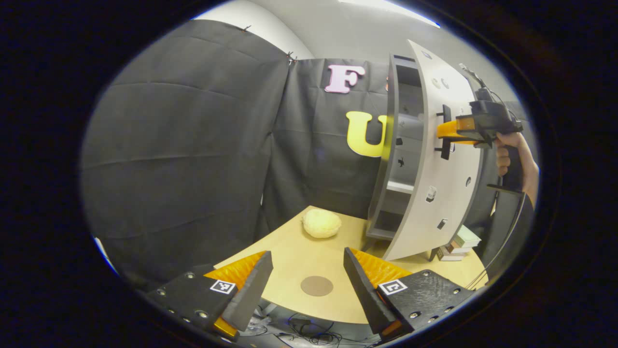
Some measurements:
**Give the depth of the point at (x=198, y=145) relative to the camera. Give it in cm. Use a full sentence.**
The range from the camera to the point at (x=198, y=145) is 65.0 centimetres.

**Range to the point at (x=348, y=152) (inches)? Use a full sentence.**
Measured from the camera, the point at (x=348, y=152) is 36.7 inches away.

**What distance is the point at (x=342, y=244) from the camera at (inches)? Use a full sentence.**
From where the picture was taken, the point at (x=342, y=244) is about 25.1 inches away.

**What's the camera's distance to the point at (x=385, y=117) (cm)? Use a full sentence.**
The estimated depth of the point at (x=385, y=117) from the camera is 81.2 centimetres.

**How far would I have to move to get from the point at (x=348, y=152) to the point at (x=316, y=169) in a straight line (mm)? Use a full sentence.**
The straight-line distance between the point at (x=348, y=152) and the point at (x=316, y=169) is 249 millimetres.

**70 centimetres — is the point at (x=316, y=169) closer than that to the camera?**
No

